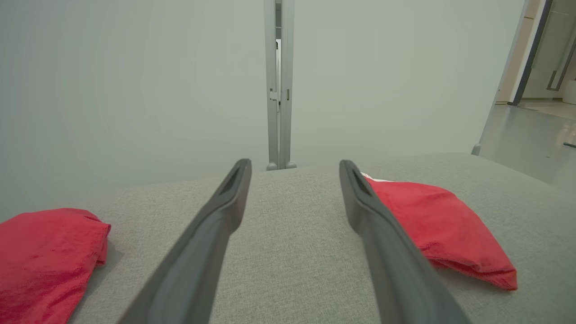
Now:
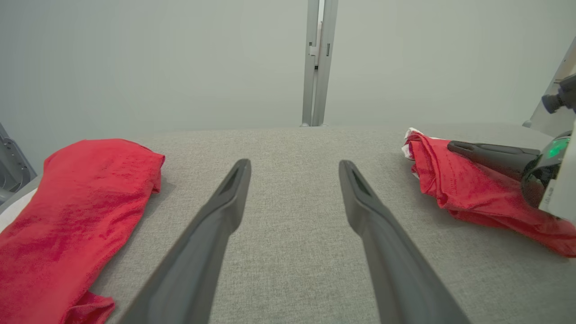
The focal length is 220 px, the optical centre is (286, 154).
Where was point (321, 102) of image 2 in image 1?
[285, 142]
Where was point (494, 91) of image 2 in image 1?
[442, 121]
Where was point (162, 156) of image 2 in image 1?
[107, 225]
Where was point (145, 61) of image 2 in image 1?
[104, 112]
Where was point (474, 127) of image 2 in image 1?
[424, 160]
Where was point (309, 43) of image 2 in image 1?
[270, 89]
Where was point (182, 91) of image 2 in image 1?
[145, 140]
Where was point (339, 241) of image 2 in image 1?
[291, 302]
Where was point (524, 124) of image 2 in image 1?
[473, 150]
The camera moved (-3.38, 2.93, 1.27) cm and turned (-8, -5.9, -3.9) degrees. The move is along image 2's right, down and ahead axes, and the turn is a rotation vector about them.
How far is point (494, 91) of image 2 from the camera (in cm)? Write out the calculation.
In image 1: (442, 121)
Lens distortion: too large to triangulate
Depth by eye ≈ 79.4 cm
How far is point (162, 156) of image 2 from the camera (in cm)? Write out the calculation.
In image 1: (107, 225)
Lens distortion: too large to triangulate
Depth by eye ≈ 25.3 cm
